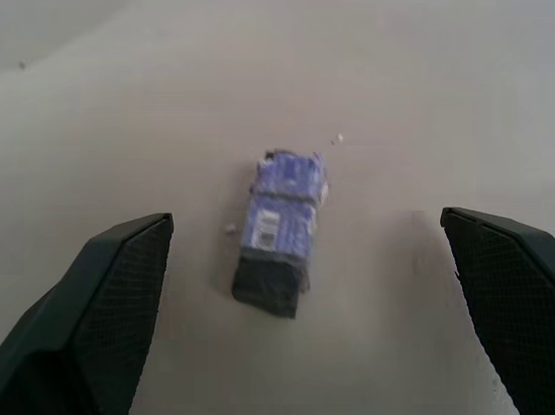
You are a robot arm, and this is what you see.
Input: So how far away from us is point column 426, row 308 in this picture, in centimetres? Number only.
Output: 10
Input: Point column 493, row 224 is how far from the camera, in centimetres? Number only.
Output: 8
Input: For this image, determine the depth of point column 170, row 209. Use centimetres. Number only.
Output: 12
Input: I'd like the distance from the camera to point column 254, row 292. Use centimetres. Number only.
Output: 10
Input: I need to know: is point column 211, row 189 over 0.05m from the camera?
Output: Yes
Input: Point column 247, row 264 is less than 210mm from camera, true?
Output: Yes
